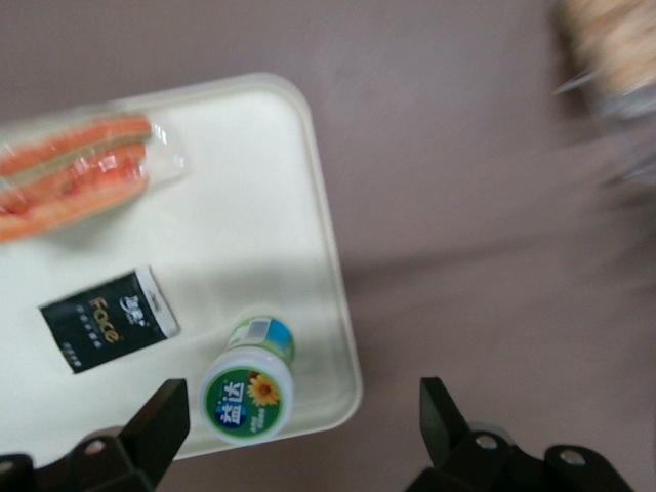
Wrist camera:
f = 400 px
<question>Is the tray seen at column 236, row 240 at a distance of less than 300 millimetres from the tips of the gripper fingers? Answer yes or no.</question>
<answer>Yes</answer>
